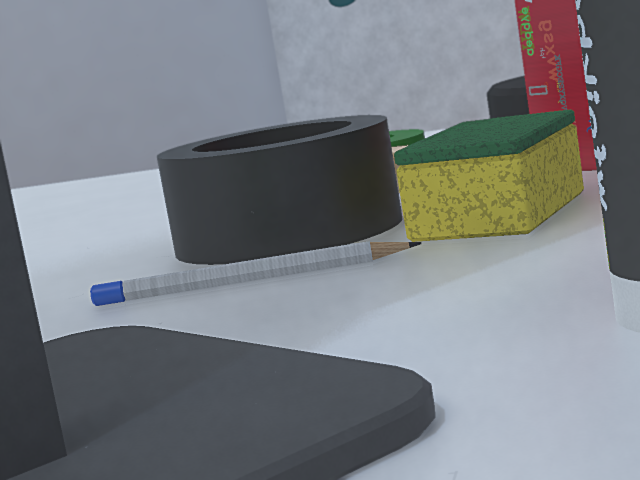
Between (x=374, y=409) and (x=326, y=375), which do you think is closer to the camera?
(x=374, y=409)

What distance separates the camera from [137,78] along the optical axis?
13.032ft

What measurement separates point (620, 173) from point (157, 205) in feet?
1.563

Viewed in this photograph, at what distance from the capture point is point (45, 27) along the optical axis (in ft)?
11.862

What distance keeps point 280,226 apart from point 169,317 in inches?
3.58

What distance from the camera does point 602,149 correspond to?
347 mm

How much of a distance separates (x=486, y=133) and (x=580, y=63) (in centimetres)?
11.7

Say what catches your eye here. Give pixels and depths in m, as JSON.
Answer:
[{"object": "pencil", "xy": [244, 271], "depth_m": 0.502}, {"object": "sponge", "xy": [489, 176], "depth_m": 0.507}]

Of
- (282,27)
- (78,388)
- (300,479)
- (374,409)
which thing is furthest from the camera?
(282,27)

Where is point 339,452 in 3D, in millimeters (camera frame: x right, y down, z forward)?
(4, 47, 276)

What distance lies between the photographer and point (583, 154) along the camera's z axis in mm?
637

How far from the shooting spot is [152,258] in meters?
0.597

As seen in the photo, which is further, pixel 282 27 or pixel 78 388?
pixel 282 27

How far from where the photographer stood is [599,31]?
0.336 meters

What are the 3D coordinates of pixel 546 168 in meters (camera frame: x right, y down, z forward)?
(0.095, -0.030, 0.528)

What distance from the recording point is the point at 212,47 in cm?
434.3

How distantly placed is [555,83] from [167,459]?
411 mm

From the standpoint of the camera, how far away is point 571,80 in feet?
2.071
